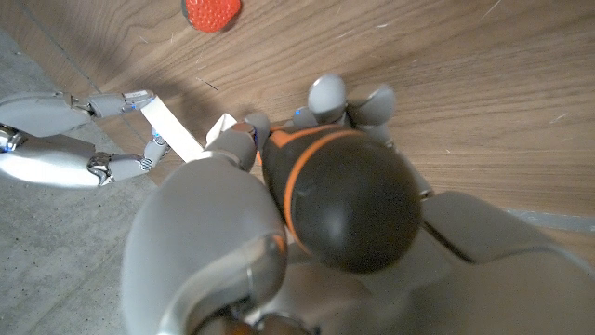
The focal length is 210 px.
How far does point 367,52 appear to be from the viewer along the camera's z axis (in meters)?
0.173

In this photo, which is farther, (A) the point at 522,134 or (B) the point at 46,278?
(B) the point at 46,278

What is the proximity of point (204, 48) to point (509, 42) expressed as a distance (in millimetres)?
280

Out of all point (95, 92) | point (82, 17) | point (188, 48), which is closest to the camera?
point (188, 48)

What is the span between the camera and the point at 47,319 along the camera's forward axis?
1.843 feet

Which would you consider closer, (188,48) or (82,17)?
(188,48)

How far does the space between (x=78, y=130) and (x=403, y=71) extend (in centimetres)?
83.6

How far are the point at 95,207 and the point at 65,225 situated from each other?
0.244ft

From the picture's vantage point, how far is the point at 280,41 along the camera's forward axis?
0.201 m

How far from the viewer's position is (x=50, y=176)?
0.211 m

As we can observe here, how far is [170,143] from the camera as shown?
0.267 metres

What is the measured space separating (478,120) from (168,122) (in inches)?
12.79

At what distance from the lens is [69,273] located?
1.948ft

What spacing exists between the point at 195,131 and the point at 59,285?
62.0cm

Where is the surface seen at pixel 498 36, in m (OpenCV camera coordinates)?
(0.133, -0.081, 0.134)

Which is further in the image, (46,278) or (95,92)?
(46,278)

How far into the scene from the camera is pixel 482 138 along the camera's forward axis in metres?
0.175

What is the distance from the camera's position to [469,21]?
0.135 metres

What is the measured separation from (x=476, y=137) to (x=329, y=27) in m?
0.152

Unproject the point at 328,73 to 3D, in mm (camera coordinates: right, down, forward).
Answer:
(35, -88, 200)

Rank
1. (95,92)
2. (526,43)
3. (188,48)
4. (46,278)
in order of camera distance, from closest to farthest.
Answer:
(526,43)
(188,48)
(95,92)
(46,278)

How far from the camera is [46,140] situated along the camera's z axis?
21.8 centimetres

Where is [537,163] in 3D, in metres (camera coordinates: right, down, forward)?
(0.199, -0.007, 0.169)
